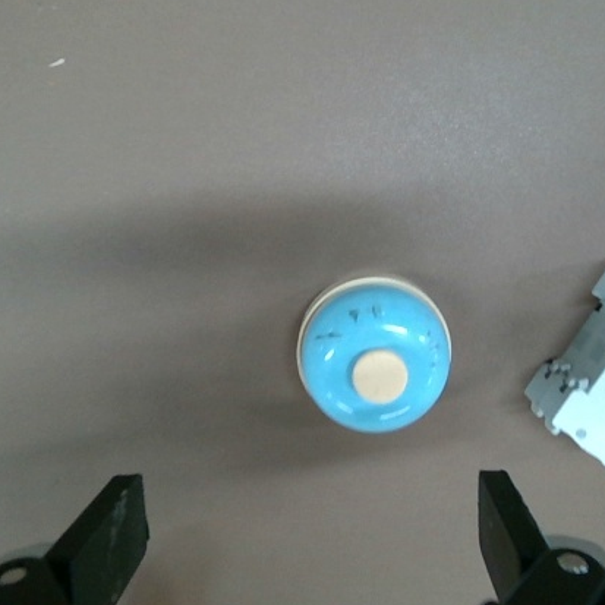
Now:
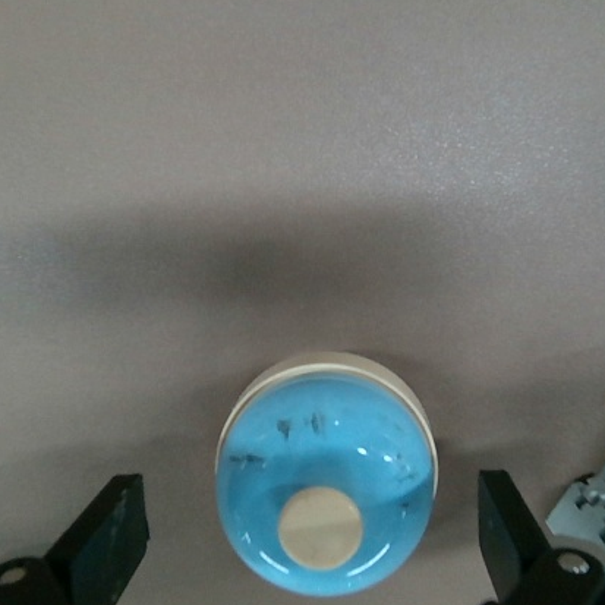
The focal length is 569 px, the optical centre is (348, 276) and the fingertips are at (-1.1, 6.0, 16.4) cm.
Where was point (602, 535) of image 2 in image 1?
[561, 388]
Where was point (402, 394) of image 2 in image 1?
[426, 298]
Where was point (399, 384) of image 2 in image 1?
[423, 292]
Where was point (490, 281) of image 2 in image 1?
[486, 222]
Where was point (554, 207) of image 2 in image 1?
[531, 170]
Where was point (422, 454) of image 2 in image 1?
[443, 334]
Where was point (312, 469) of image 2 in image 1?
[374, 339]
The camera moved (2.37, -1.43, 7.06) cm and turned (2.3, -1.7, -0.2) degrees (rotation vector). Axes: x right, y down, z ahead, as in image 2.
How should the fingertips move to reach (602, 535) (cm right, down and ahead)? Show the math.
Match in image 1: (561, 388)
Lens distortion: small
Corrected for the turn = (561, 388) rotated by (-2.3, 1.7, 0.2) degrees = (582, 414)
Shift in y = 414 - 535 = -121 px
Pixels from centre = 414 - 276 = 138 px
Depth = (focal length * move down - pixels from centre * move ahead) / shift = (569 * (-1.43) - 138 * 7.06) / (-121) = (-813.67 - 974.28) / (-121) = -1787.95 / (-121) = 14.8 cm
Right of the camera = (x - centre x) * depth / focal length = (602 - 348) * 14.8 / 569 = 6.6 cm
Down from the camera = (y - centre y) * depth / focal length = (535 - 276) * 14.8 / 569 = 6.7 cm
Offset = (right, down, depth) - fingertips = (6.6, 6.7, 14.8) - (-1.1, 6.0, 16.4) = (7.7, 0.7, -1.6) cm
Would the fingertips close on that exact spot? no
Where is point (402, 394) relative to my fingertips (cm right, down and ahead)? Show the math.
Match in image 1: (426, 298)
Lens distortion: small
Corrected for the turn = (426, 298) rotated by (-2.3, 1.7, 0.2) degrees = (443, 321)
Shift in y = 321 - 394 = -73 px
Pixels from centre = 321 - 276 = 45 px
Depth = (focal length * move down - pixels from centre * move ahead) / shift = (569 * (-1.43) - 45 * 7.06) / (-73) = (-813.67 - 317.7) / (-73) = -1131.37 / (-73) = 15.5 cm
Right of the camera = (x - centre x) * depth / focal length = (402 - 348) * 15.5 / 569 = 1.5 cm
Down from the camera = (y - centre y) * depth / focal length = (394 - 276) * 15.5 / 569 = 3.2 cm
Offset = (right, down, depth) - fingertips = (1.5, 3.2, 15.5) - (-1.1, 6.0, 16.4) = (2.6, -2.8, -0.9) cm
Would the fingertips close on that exact spot? no
